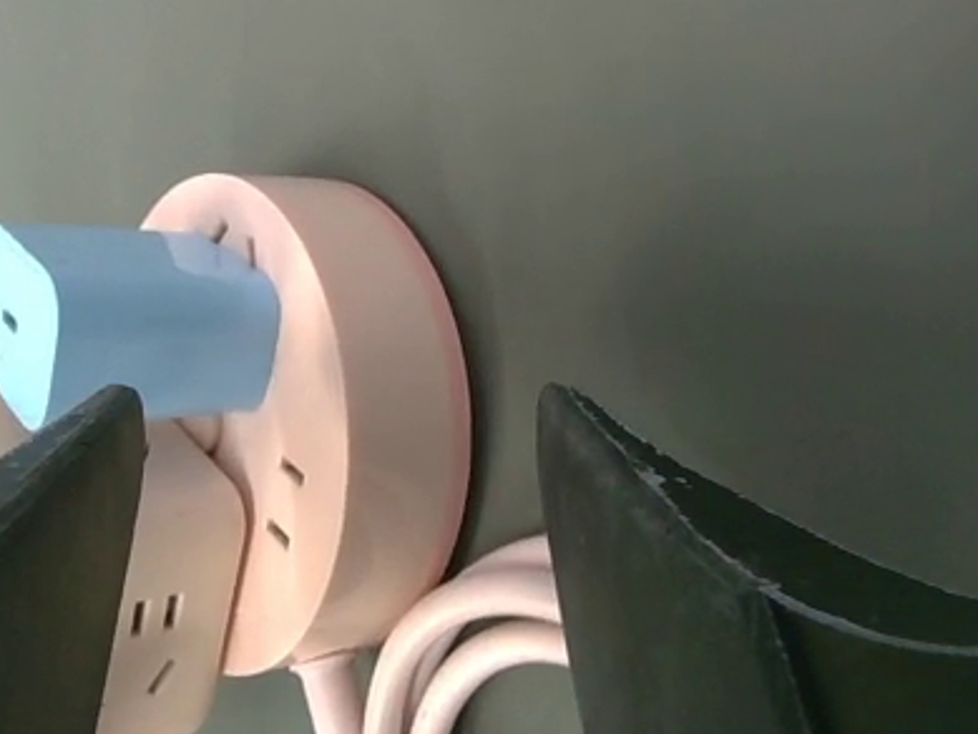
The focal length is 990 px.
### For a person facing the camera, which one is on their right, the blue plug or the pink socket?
the blue plug

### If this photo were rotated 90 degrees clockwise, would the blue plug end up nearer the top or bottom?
top

